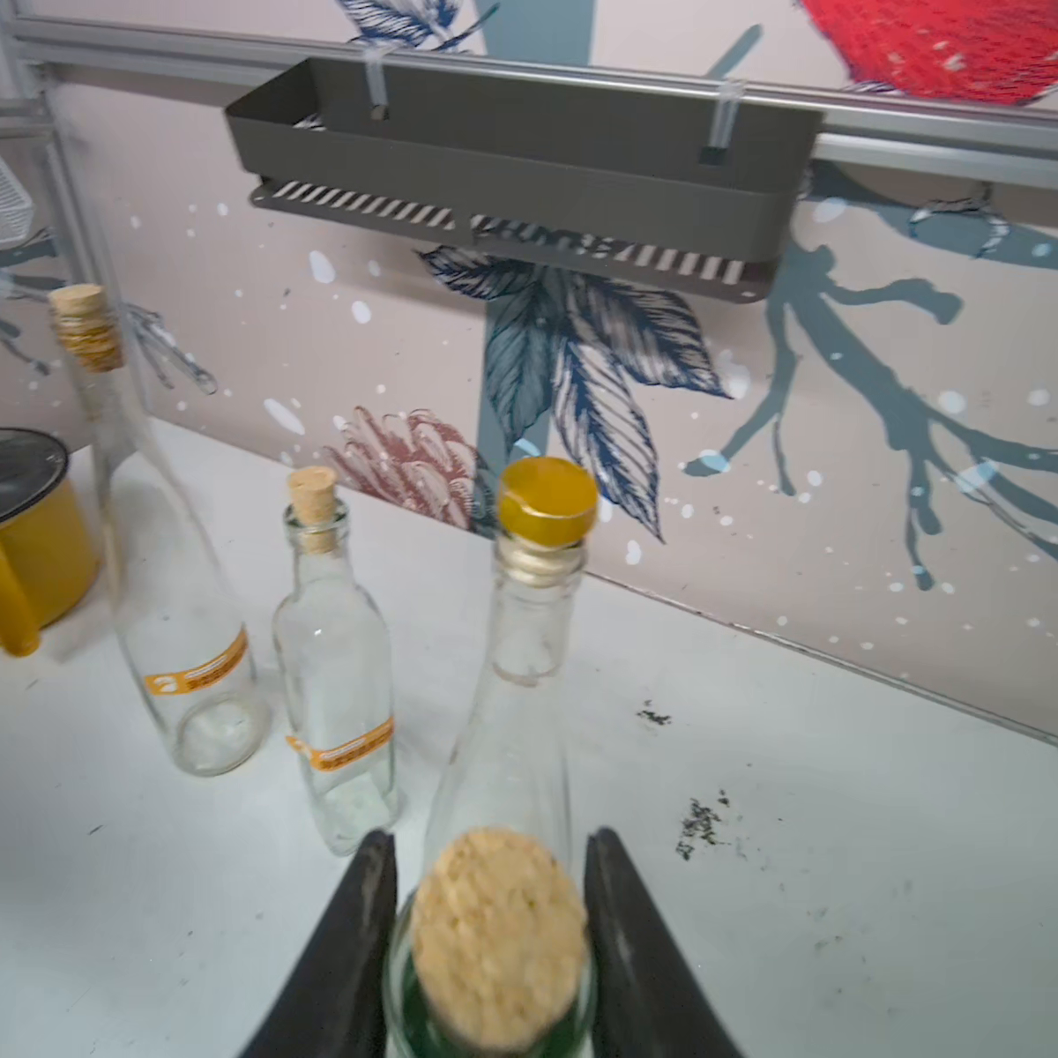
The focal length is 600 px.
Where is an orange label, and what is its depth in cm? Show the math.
Location: (322, 758)
Endpoints: (301, 754), (389, 739)
Span in the image = sqrt((389 - 301)^2 + (754 - 739)^2) = 89 px
Real span ≈ 5.1 cm
Distance from the camera = focal length * real span / span in the image = 600 * 5.1 / 89 = 34.4 cm
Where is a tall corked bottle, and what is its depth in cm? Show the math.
Location: (175, 604)
Endpoints: (54, 291), (232, 767)
Span in the image = sqrt((232 - 54)^2 + (767 - 291)^2) = 508 px
Real span ≈ 32.3 cm
Distance from the camera = focal length * real span / span in the image = 600 * 32.3 / 508 = 38.1 cm
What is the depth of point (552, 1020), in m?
0.066
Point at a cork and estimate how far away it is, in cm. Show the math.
Location: (498, 905)
Endpoints: (411, 943), (585, 938)
Span in the image = sqrt((585 - 411)^2 + (943 - 938)^2) = 174 px
Real span ≈ 2.1 cm
Distance from the camera = focal length * real span / span in the image = 600 * 2.1 / 174 = 7.2 cm
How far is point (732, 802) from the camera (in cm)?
46.8
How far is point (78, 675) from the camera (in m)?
0.516
